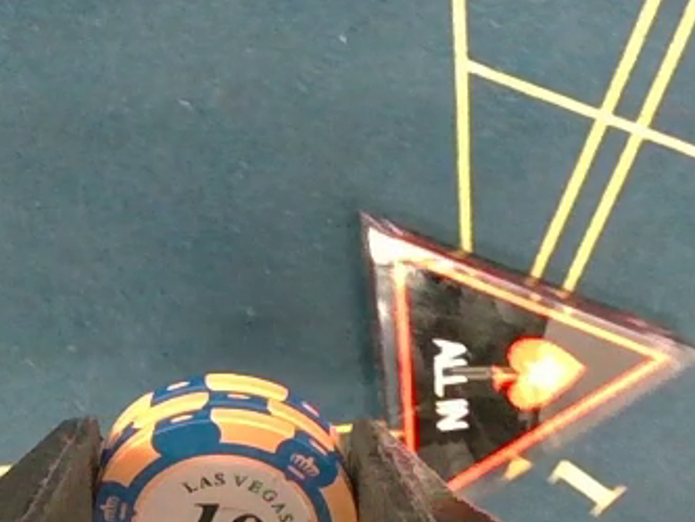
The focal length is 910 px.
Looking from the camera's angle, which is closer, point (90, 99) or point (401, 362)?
point (90, 99)

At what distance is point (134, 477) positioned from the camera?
0.404 ft

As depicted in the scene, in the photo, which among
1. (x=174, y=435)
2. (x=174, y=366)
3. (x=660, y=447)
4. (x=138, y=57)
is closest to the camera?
(x=174, y=435)

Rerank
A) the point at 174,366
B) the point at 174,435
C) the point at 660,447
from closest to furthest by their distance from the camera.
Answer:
the point at 174,435 → the point at 174,366 → the point at 660,447

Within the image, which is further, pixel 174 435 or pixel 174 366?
pixel 174 366

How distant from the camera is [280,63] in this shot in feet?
0.52

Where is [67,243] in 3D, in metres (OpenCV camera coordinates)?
(-0.052, -0.003, 0.164)

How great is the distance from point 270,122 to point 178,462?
0.07 m

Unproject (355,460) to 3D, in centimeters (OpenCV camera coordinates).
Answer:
(0.1, 3.1, 13.8)

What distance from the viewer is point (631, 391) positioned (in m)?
0.19

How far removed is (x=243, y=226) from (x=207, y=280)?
0.042 feet

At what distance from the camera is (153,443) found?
122 mm

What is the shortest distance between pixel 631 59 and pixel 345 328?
69mm

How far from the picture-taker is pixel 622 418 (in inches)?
7.59

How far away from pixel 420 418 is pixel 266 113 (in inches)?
2.74

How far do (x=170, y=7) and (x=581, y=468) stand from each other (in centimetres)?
12.5

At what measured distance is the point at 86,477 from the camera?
0.395 ft

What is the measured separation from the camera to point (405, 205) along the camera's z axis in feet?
0.56

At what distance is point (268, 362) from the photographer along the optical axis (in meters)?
0.18

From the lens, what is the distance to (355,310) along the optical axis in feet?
0.58

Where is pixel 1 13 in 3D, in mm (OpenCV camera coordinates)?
(-58, -41, 149)

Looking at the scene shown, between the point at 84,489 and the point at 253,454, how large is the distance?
2.4 cm
